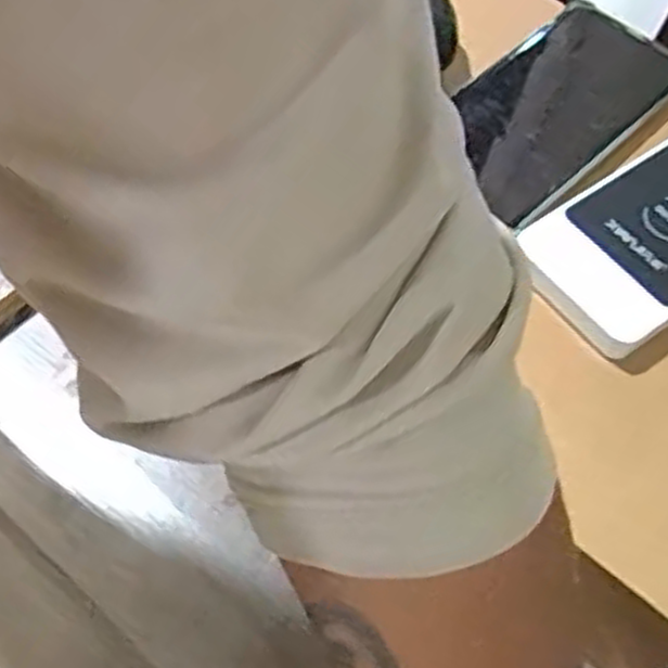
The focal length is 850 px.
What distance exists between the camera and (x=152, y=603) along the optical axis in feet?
1.213

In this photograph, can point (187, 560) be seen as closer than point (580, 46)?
Yes

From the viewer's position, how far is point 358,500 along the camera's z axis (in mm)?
194

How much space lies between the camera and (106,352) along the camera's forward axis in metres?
0.162

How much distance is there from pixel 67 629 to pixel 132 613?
0.030 m

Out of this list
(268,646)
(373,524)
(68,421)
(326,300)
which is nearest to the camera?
(326,300)

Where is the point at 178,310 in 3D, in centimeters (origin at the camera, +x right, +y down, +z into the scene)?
(-2.8, -0.4, 15.1)

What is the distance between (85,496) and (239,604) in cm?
9.1

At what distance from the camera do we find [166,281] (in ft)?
0.482

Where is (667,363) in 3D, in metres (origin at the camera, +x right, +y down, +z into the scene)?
(0.143, 0.013, 0.375)

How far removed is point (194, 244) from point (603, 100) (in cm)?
37.8

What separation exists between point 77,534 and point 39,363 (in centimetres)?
10.2

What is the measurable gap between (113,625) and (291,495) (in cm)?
20.3

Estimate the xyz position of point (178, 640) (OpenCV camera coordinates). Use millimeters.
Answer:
(-68, 135, 363)

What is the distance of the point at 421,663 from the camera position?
0.216 m

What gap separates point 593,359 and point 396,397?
22.3 cm

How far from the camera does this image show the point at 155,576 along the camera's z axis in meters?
0.376

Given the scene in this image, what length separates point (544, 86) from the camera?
1.539 ft

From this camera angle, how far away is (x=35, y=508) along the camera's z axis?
0.389 m

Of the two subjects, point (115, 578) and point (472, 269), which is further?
point (115, 578)

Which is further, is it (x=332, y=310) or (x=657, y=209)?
(x=657, y=209)

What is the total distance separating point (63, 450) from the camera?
0.412m

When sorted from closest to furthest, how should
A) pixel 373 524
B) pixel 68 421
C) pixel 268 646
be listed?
pixel 373 524
pixel 268 646
pixel 68 421
